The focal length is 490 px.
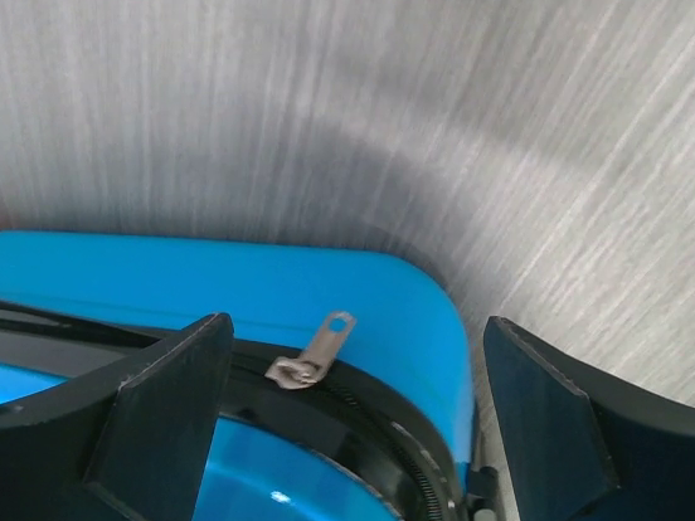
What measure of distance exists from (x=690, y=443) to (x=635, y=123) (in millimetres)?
170

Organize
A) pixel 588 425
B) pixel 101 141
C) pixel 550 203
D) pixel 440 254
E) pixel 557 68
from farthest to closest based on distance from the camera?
pixel 101 141 → pixel 440 254 → pixel 550 203 → pixel 557 68 → pixel 588 425

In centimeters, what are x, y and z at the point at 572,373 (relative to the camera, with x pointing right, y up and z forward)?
(4.4, -2.2, 9.5)

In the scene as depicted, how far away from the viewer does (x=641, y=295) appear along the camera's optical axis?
8.91 inches

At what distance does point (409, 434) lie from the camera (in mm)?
166

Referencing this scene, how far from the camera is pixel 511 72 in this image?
19.6 centimetres

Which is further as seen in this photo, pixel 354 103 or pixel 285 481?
pixel 354 103

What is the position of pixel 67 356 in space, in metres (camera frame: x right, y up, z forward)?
(-0.106, -0.036, 0.188)

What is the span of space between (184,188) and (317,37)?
0.426ft

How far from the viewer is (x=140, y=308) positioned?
9.18 inches

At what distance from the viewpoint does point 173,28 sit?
0.243 m

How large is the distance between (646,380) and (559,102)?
0.156m

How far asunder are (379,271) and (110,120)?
7.28 inches

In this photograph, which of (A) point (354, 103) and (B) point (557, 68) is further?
(A) point (354, 103)

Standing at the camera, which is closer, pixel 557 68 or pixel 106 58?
pixel 557 68

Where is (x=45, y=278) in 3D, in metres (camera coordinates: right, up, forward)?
(-0.170, -0.010, 0.282)

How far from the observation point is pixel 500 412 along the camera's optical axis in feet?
0.427

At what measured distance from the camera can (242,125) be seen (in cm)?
25.8

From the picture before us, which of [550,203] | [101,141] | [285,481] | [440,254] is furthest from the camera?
[101,141]

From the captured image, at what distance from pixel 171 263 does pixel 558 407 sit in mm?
227

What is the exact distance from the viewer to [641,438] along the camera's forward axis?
6.4cm

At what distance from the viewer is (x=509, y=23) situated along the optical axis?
18.7 centimetres

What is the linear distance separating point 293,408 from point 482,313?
145 mm
